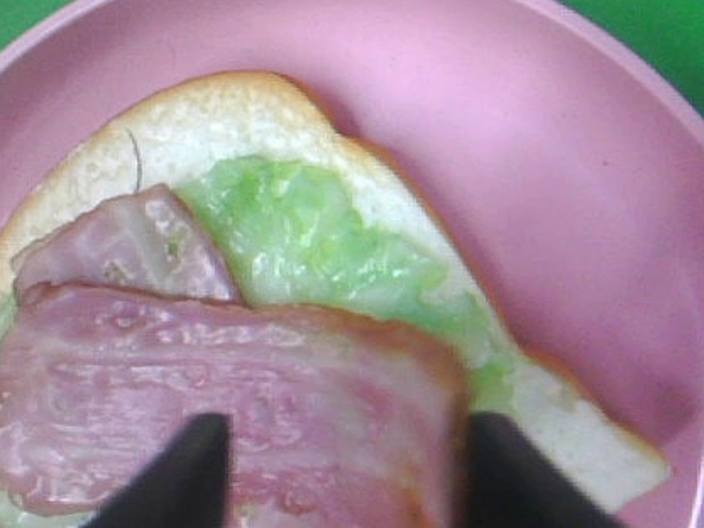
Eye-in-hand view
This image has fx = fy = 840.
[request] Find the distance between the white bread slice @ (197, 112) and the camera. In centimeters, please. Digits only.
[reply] 17.9
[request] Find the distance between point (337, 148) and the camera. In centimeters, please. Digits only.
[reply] 17.8
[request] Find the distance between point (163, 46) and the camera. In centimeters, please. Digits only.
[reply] 18.6
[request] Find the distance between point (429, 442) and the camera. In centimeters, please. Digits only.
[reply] 15.4
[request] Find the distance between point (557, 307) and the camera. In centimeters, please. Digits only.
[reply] 18.9
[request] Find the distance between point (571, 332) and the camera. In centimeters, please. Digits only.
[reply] 18.9
